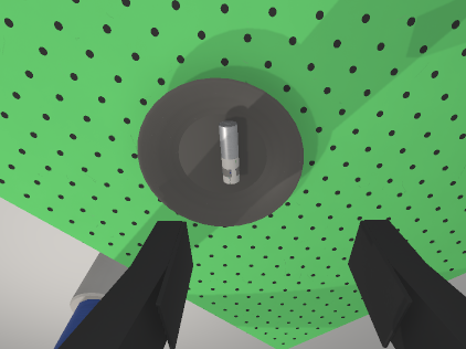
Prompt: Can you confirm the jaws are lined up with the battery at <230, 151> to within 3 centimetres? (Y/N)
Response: N.

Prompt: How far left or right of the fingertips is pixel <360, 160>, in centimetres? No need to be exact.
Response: Just about 12 centimetres to the right.

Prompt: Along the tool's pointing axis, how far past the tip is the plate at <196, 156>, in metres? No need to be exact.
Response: I'd say 0.19 metres.

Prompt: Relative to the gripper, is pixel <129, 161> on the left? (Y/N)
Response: Y.

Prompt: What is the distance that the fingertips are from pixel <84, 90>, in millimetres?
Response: Pixel <84, 90> is 250 millimetres away.

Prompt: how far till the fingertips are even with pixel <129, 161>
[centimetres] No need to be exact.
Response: Close to 19 centimetres.

